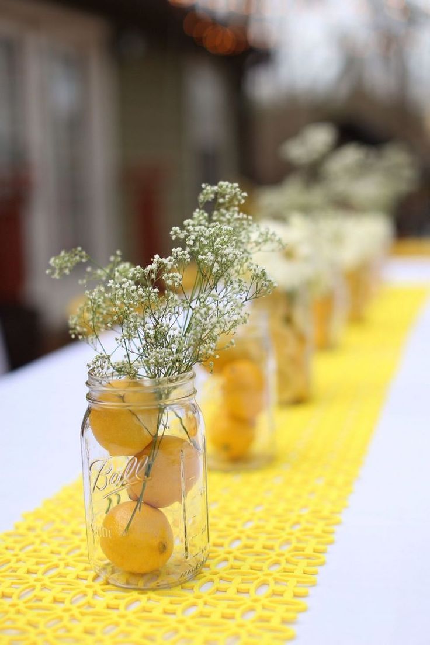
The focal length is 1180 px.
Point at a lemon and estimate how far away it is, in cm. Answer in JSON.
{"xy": [124, 419], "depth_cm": 93.1}
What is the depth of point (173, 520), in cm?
95.2
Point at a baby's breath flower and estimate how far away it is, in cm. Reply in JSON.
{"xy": [170, 308], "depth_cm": 93.1}
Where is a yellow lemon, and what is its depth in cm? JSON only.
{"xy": [137, 538], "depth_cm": 92.6}
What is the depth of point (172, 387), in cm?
93.8
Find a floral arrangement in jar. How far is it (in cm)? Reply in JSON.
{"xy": [158, 388], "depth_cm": 93.0}
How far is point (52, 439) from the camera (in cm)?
137.1
